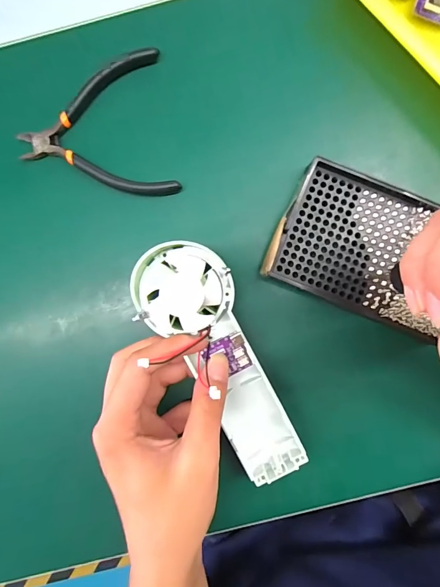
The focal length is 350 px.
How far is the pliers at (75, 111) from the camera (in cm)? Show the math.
Edge pixels: (21, 159), (158, 50)
True size across the line of sight ≈ 12.7 cm
Apparent size = √((158 - 21)² + (159 - 50)²) = 175 px
Depth = focal length · true size / apparent size = 350 · 12.7 / 175 = 25.4 cm
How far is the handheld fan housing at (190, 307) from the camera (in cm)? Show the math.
Edge pixels: (147, 250), (306, 463)
True size across the line of sight ≈ 18.0 cm
Apparent size = √((306 - 147)² + (463 - 250)²) = 266 px
Depth = focal length · true size / apparent size = 350 · 18.0 / 266 = 23.7 cm
